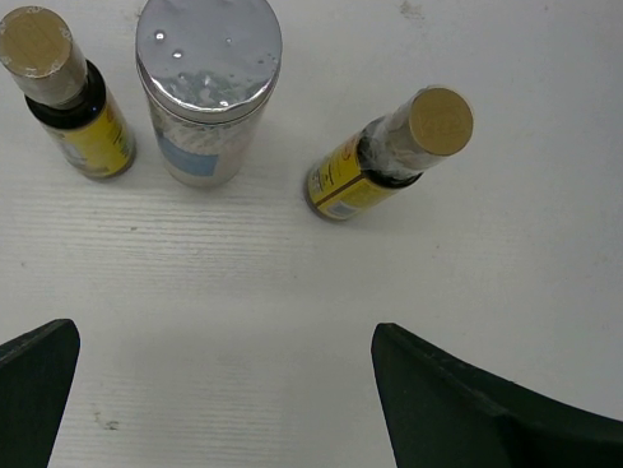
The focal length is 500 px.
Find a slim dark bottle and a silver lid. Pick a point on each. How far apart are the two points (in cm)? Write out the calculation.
Slim dark bottle: at (68, 97), depth ≈ 20.1 cm
Silver lid: at (207, 37), depth ≈ 18.8 cm
Gap in the image plane ≈ 6.0 cm
Depth gap = 20.1 − 18.8 = 1.3 cm
Distance = √(gap in the image plane² + depth gap²) = √(6.0² + 1.3²) = 6.1 cm
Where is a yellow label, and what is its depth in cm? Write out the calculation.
Location: (340, 190)
Edge pixels: (328, 158), (363, 210)
Span in pixels = √((363 − 328)² + (210 − 158)²) = 63 px
Real span ≈ 3.6 cm
Depth = focal length × real span / span in pixels = 500 × 3.6 / 63 = 28.6 cm
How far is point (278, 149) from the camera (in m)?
0.340
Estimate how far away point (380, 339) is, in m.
0.144
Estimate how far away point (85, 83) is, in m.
0.212
